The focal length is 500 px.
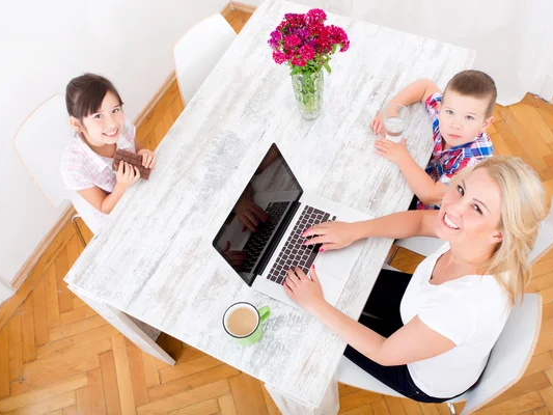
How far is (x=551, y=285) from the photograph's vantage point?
229 cm

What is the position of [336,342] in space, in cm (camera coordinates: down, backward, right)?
(38, -139, 17)

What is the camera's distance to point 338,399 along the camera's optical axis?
81.9 inches

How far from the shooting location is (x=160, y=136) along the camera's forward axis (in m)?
2.99

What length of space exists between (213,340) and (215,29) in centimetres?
132

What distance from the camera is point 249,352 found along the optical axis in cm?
140

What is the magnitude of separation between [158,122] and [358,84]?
156 cm

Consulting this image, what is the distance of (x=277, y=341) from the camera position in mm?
1411

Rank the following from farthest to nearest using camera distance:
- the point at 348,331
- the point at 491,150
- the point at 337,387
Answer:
the point at 337,387
the point at 491,150
the point at 348,331

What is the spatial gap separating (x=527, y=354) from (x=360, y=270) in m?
0.50

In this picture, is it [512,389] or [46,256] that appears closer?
[512,389]

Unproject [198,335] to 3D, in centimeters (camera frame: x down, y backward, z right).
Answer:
(37, -144, -23)

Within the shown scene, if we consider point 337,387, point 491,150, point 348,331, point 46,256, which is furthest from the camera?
point 46,256

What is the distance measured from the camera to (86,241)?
2646mm

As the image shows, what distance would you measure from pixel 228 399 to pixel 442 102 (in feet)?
4.99

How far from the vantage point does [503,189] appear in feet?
3.95

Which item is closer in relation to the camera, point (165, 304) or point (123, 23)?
point (165, 304)

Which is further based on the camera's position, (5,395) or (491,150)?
(5,395)

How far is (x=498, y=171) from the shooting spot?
1.23 meters

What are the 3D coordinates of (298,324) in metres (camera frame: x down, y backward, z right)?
(0.34, -1.43, 0.06)

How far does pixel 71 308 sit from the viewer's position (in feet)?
8.19

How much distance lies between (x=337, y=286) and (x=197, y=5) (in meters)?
2.39

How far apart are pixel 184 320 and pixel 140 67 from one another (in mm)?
1910
